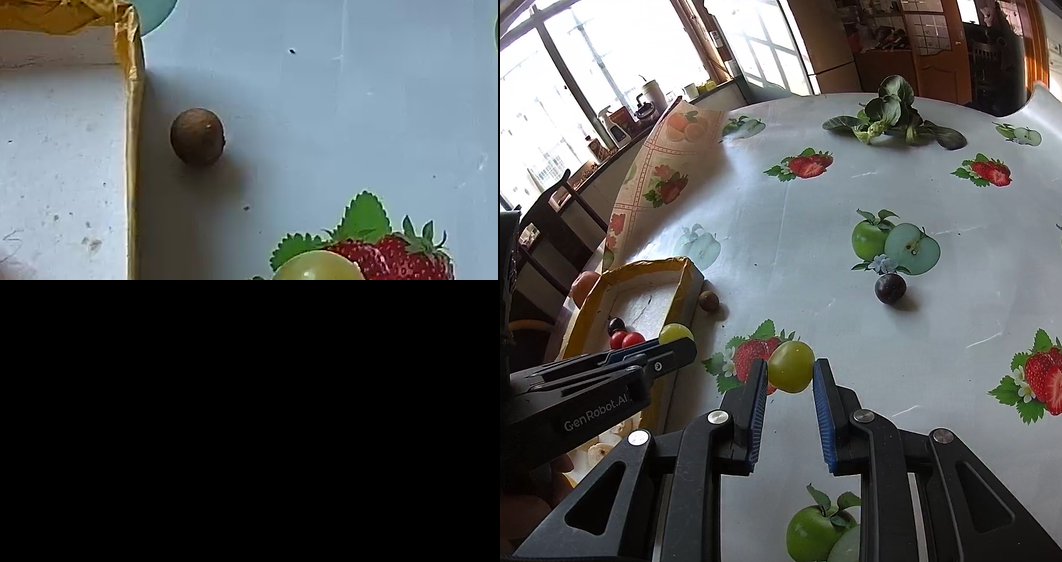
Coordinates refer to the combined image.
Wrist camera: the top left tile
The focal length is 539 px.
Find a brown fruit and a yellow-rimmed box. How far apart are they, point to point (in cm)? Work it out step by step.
Brown fruit: at (196, 136), depth ≈ 19.5 cm
Yellow-rimmed box: at (130, 157), depth ≈ 16.1 cm
Offset in the image plane ≈ 1.6 cm
Depth offset = 19.5 − 16.1 = 3.4 cm
Total distance = √(offset in the image plane² + depth offset²) = √(1.6² + 3.4²) = 3.8 cm
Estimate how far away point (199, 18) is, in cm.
23.6
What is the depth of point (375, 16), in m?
0.25
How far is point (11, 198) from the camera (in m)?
0.18
